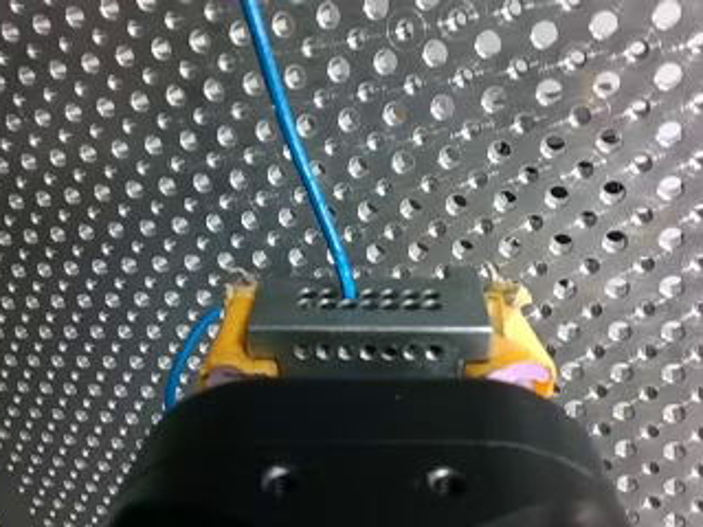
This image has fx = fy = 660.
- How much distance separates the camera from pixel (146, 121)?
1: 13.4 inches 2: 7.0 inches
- 1
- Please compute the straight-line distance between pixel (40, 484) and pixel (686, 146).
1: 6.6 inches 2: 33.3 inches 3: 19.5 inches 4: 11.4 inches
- 3
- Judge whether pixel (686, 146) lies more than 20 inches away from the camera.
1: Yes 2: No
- 2
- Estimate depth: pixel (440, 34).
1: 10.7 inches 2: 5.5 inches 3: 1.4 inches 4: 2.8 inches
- 1
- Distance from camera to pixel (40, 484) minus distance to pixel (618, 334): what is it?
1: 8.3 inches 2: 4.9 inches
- 1
